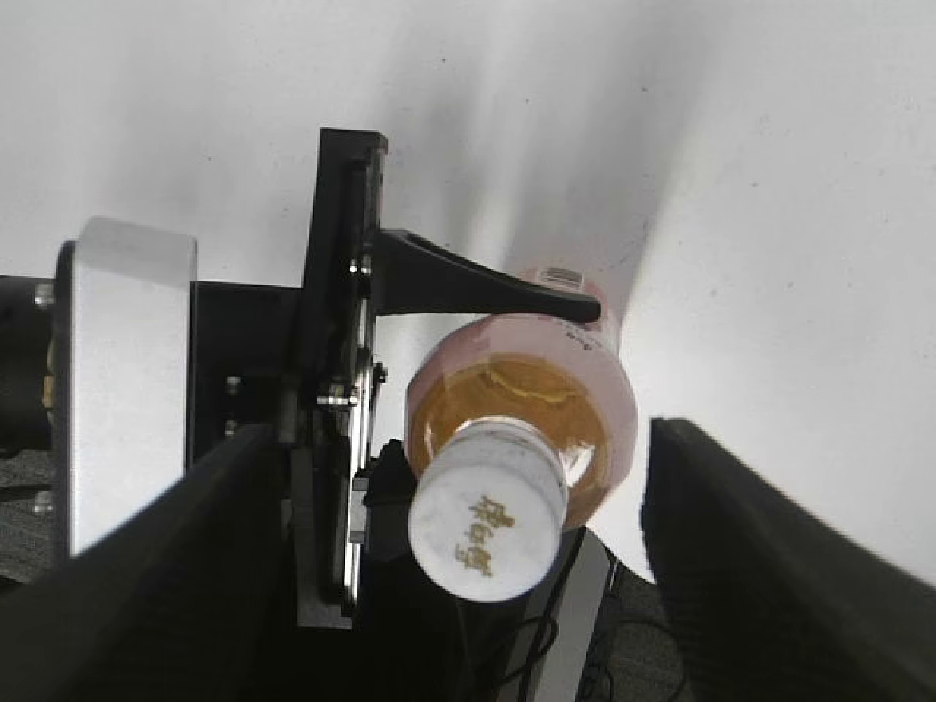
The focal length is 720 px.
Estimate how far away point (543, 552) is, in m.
0.131
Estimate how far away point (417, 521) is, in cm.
13.4
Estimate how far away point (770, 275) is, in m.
0.326
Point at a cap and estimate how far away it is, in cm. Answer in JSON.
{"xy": [492, 496], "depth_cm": 13.0}
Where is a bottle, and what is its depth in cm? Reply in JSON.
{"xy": [521, 410], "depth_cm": 16.9}
